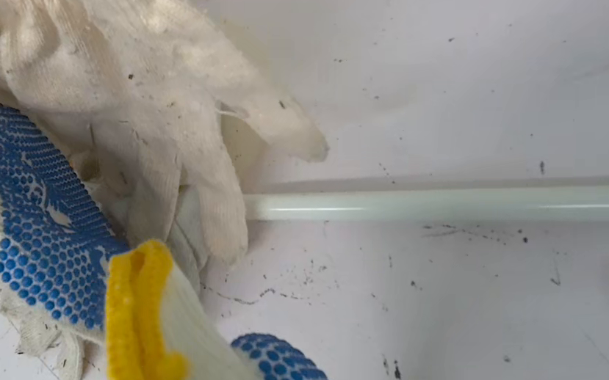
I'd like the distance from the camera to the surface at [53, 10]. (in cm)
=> Around 16.3 centimeters
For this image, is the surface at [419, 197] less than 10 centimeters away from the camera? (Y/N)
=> N
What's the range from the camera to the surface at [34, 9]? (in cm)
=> Around 16.2 centimeters
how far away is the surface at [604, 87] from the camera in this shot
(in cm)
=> Around 25.8 centimeters
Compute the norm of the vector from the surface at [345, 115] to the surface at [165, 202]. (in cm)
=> Around 10.9 centimeters
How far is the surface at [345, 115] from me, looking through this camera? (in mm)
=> Around 290 millimeters
